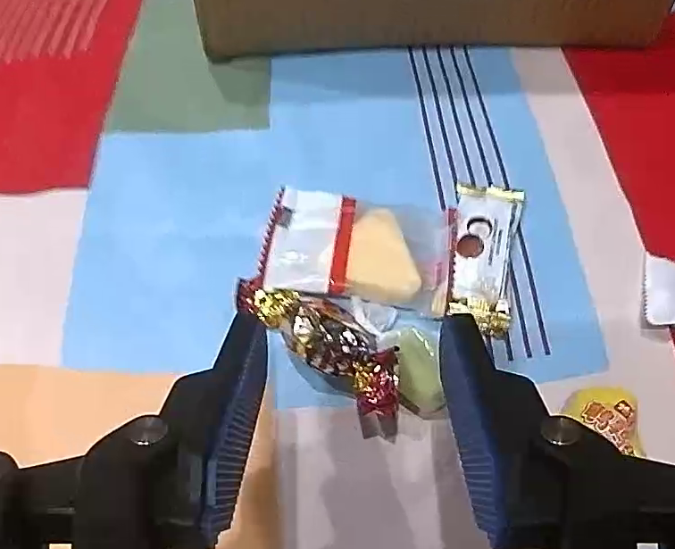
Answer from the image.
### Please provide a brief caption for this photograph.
A gripper is positioned over several wrapped items on a colourful patterned cloth.

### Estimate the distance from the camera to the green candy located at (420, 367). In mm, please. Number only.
161

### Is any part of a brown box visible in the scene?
Yes, at the top.

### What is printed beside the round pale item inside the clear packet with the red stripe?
The pale item inside that packet is not round, as it has a roughly triangular shape.

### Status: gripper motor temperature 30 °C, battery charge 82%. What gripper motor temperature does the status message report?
30 °C

